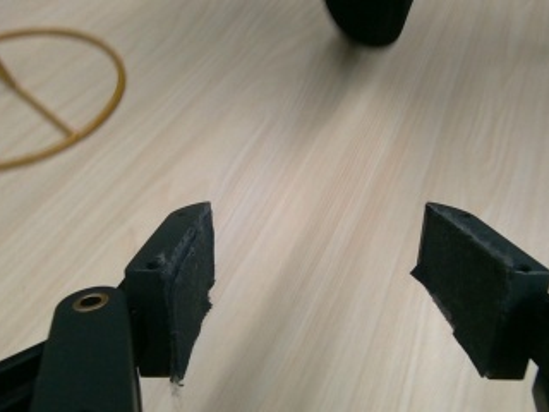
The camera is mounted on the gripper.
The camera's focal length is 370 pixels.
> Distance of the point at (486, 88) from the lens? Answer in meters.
0.312 m.
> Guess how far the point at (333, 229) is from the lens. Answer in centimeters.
23.3 cm.
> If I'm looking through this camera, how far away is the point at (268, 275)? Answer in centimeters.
21.5 cm.
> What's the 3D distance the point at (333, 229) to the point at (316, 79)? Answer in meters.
0.145 m.
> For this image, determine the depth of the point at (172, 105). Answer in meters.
0.291 m.
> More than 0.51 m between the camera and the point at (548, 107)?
No.
